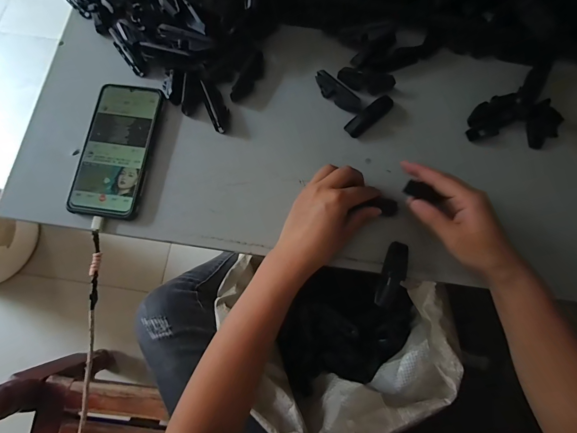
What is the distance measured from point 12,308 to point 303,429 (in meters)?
0.962

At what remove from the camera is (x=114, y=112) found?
38.0cm

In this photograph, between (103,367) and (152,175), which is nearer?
(152,175)

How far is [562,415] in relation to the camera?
0.281 m

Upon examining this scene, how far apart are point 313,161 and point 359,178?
0.065 m

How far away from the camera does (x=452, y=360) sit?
37.7 cm

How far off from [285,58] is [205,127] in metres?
0.149

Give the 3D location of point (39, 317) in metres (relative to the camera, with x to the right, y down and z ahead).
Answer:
(-0.726, 0.296, 0.890)

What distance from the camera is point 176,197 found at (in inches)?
14.55

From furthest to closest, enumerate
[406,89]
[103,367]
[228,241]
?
1. [103,367]
2. [406,89]
3. [228,241]

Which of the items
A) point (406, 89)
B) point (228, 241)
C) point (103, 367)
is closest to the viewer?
point (228, 241)

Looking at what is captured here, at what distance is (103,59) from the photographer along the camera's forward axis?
414 mm

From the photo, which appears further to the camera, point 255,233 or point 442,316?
point 442,316

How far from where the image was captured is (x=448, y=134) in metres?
0.390

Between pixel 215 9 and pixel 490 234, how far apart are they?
0.402m

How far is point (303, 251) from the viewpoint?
30.7cm

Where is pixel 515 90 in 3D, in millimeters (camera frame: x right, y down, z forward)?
(300, -167, 402)

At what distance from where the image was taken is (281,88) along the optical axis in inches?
15.95

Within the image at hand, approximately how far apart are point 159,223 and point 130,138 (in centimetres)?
11.3

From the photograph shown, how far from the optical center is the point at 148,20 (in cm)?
38.3

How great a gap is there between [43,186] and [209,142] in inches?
8.08

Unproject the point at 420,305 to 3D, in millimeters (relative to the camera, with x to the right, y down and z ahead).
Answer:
(186, 125, 429)
